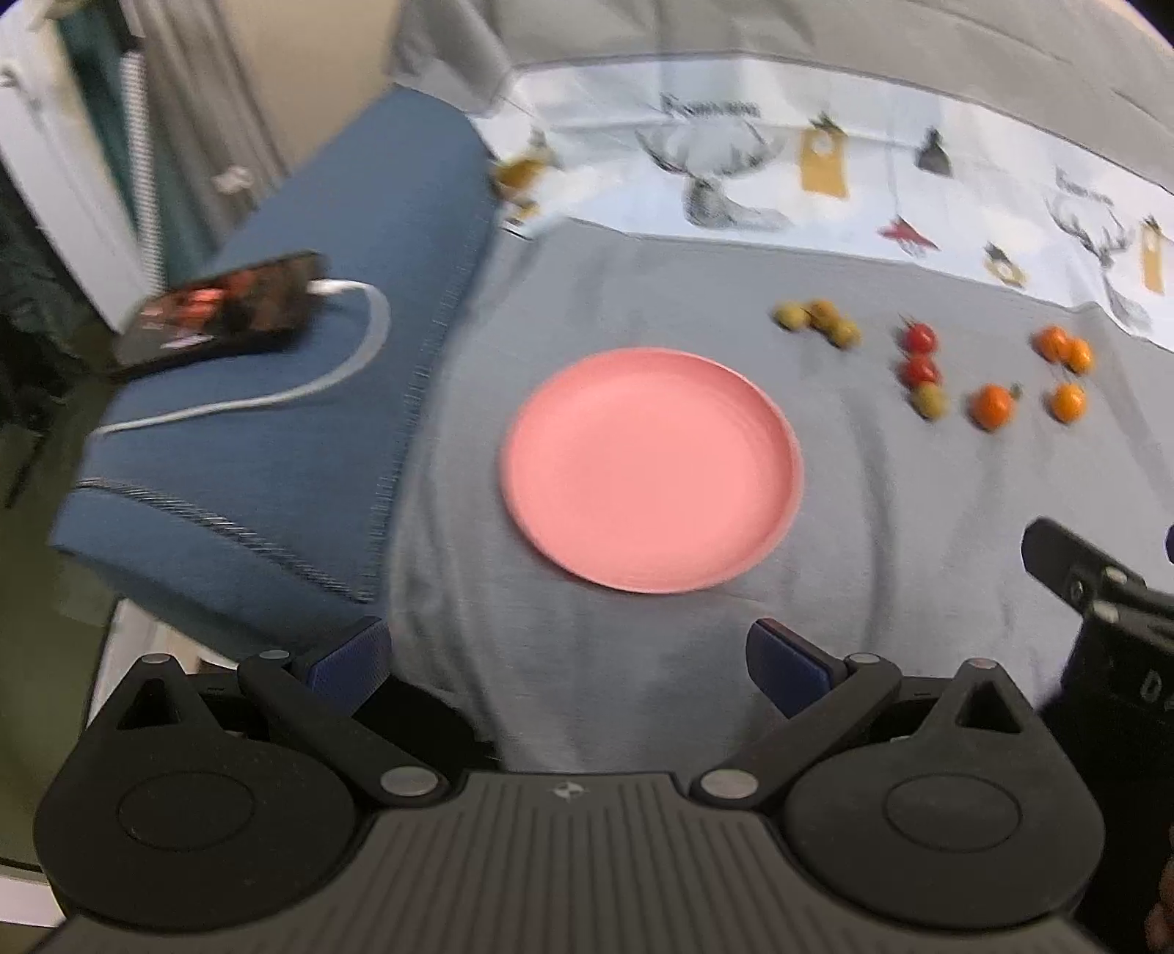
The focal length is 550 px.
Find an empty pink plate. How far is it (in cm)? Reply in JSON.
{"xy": [651, 470], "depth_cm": 37.9}
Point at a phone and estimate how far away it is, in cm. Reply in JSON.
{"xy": [220, 312], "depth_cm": 27.3}
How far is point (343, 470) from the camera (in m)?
0.30
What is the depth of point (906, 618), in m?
0.30
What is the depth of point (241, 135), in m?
0.66
